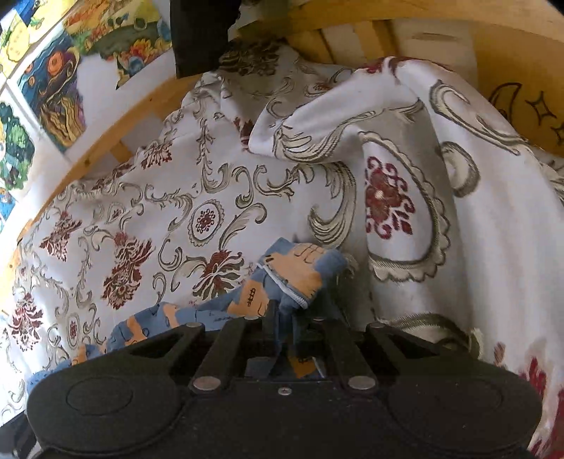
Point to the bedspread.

(x=405, y=184)

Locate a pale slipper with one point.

Pale slipper not found

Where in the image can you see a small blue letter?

Not visible

